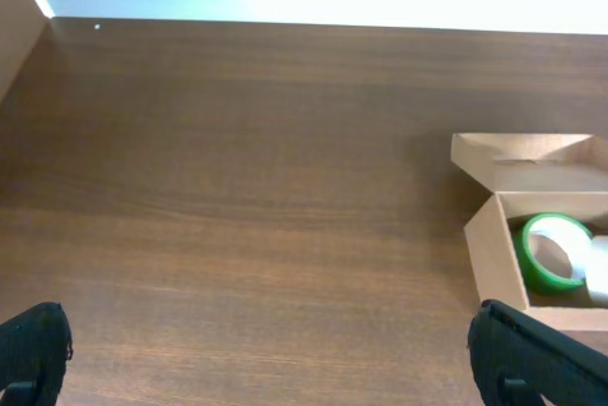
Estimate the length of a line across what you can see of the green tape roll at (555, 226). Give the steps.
Real size ≈ 9.7 cm
Edges: (551, 213), (551, 294)
Apparent size = 294 − 213 = 81 px
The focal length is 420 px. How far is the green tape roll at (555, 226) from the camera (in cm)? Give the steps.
Distance from the camera = focal length × real size ÷ apparent size = 420 × 9.7 ÷ 81 = 50.3 cm
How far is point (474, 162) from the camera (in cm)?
52.7
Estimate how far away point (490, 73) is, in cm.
70.3
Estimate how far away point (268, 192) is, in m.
0.60
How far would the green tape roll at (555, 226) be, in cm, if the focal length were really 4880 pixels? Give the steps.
Distance from the camera = focal length × real size ÷ apparent size = 4880 × 9.7 ÷ 81 = 584.4 cm
